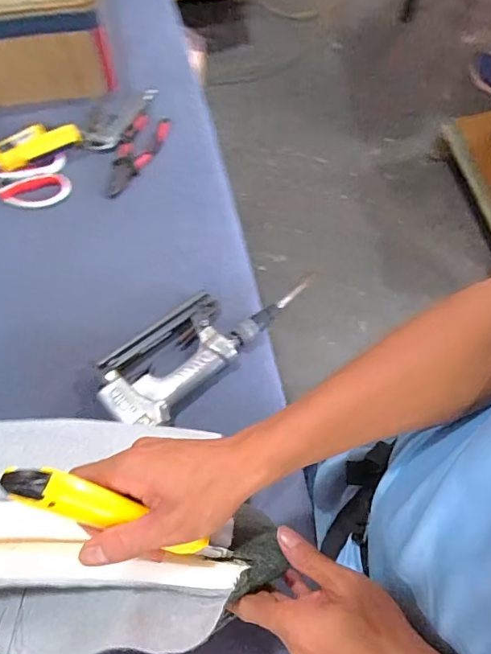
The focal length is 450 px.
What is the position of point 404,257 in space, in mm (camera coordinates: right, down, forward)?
(542, -222, 1617)

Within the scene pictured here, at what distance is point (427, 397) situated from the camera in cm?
32.2

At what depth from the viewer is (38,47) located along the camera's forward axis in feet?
2.200

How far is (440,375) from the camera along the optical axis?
12.56 inches

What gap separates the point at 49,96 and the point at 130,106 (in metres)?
0.120

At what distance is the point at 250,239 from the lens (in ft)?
5.078

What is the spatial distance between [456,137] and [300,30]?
0.846 meters

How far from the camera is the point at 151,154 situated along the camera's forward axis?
708mm

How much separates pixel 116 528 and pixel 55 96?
2.275 feet

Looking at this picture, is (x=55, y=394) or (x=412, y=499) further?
(x=55, y=394)

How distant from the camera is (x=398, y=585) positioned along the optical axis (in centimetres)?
31.2

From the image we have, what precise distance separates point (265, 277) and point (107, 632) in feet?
4.285

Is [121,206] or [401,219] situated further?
[401,219]

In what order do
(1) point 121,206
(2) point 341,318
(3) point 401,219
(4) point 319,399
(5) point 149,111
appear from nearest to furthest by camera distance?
1. (4) point 319,399
2. (1) point 121,206
3. (5) point 149,111
4. (2) point 341,318
5. (3) point 401,219

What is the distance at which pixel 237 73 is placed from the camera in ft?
6.305

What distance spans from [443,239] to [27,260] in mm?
1353

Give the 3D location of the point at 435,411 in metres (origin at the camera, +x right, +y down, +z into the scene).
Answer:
(0.136, 0.063, 0.323)

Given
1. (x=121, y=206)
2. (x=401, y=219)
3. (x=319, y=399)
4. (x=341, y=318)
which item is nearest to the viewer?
(x=319, y=399)

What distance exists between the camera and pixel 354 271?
1.618 m

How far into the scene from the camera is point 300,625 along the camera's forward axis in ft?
0.933

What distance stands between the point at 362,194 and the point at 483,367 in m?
1.453

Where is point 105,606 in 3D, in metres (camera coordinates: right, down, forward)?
(-0.107, 0.213, 0.313)

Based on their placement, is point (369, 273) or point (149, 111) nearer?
point (149, 111)
